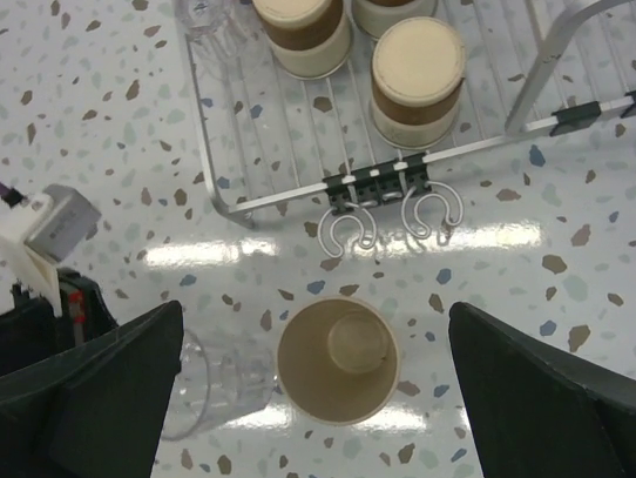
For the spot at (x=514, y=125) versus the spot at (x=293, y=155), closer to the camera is the spot at (x=514, y=125).
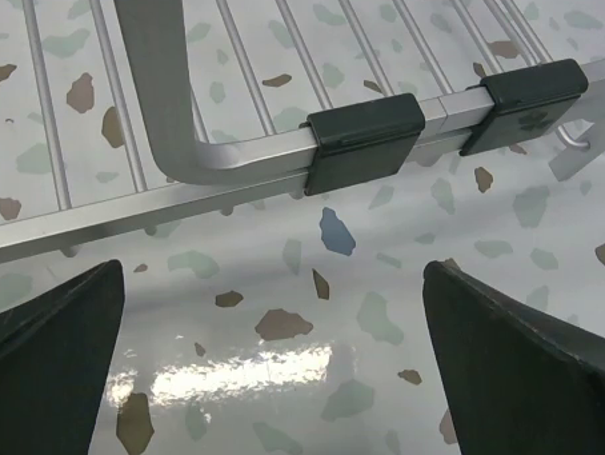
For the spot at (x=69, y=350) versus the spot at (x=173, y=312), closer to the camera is the spot at (x=69, y=350).
